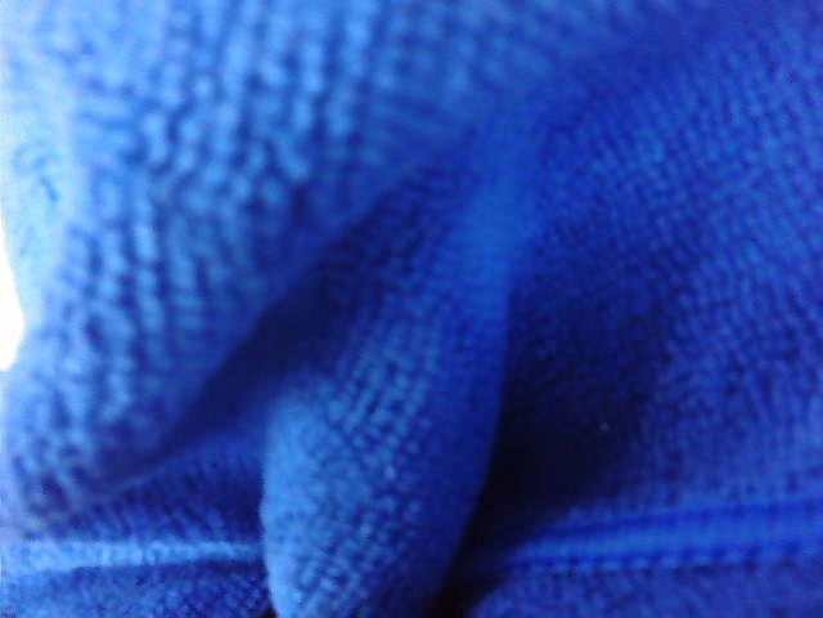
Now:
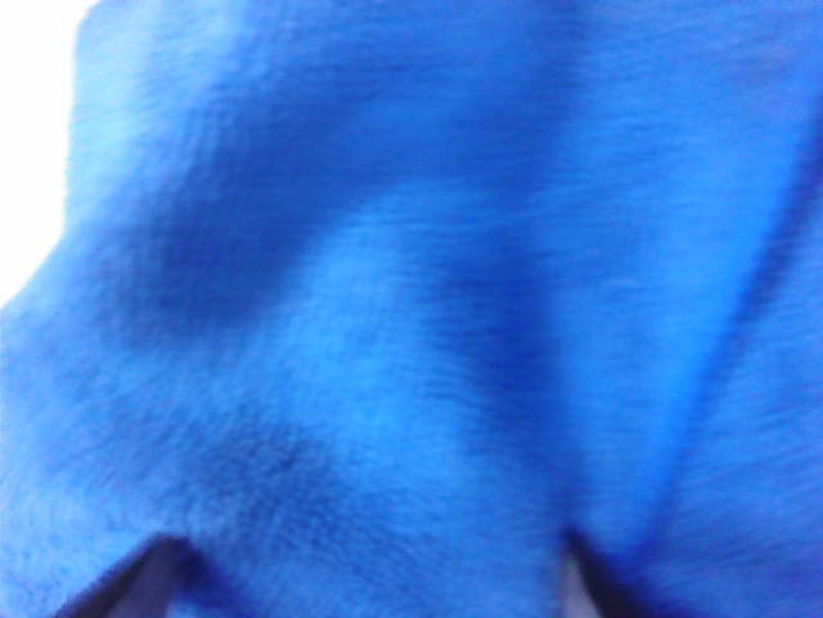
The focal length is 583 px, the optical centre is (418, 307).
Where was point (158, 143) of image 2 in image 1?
out of view
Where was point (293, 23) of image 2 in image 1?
out of view
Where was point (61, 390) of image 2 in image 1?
out of view
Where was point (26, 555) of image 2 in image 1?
out of view
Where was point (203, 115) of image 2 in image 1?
out of view
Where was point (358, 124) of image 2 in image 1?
out of view
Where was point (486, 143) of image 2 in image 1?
out of view
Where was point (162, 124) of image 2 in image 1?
out of view
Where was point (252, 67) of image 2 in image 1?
out of view
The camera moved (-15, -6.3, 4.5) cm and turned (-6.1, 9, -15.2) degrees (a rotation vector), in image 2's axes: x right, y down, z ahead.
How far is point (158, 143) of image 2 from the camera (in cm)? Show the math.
In image 1: out of view, so can't triangulate
Estimated depth ≈ 10.7 cm
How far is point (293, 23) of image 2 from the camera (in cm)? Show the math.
In image 1: out of view, so can't triangulate
Estimated depth ≈ 10.5 cm
